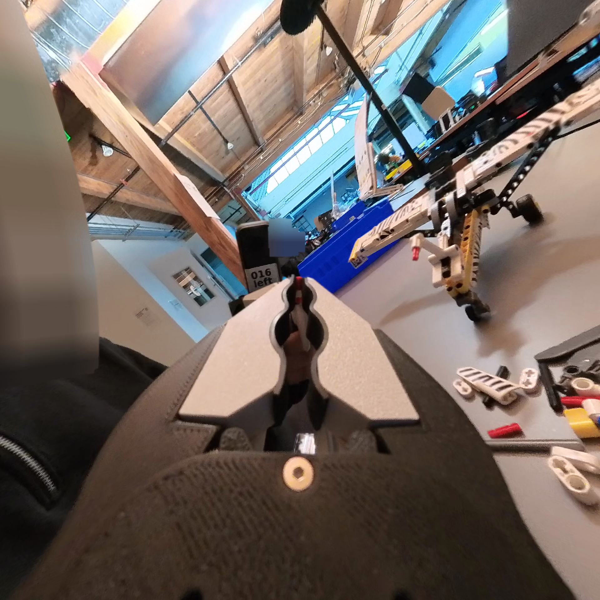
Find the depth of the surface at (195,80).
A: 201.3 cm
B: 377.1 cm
A
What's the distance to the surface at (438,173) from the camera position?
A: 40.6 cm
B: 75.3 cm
B
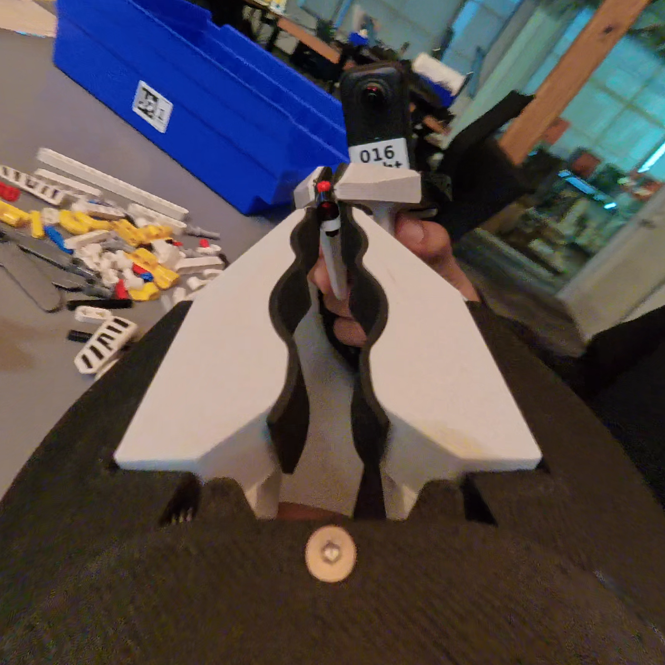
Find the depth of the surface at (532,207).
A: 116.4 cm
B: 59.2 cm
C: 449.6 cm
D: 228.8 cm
C
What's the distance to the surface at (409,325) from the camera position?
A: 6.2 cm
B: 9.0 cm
B
